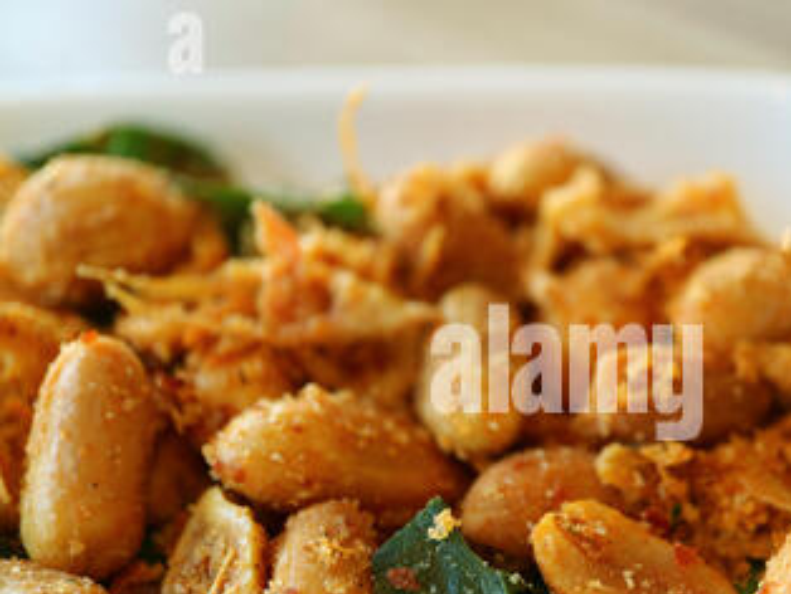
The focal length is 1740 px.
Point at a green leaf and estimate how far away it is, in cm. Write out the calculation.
Pixel: (205, 177)
Edges: (26, 154), (369, 230)
Span in pixels = sqrt((369 - 26)^2 + (230 - 154)^2) = 351 px
Real span: about 2.8 cm
Distance = focal length * real span / span in pixels = 1740 * 2.8 / 351 = 13.9 cm
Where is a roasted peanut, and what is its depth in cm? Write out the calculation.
Pixel: (331, 456)
Edges: (212, 441), (462, 474)
Span in pixels = sqrt((462 - 212)^2 + (474 - 441)^2) = 252 px
Real span: about 1.6 cm
Distance = focal length * real span / span in pixels = 1740 * 1.6 / 252 = 11.0 cm
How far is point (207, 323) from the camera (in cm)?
11.9
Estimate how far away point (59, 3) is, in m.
0.175
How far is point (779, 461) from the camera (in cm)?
11.4
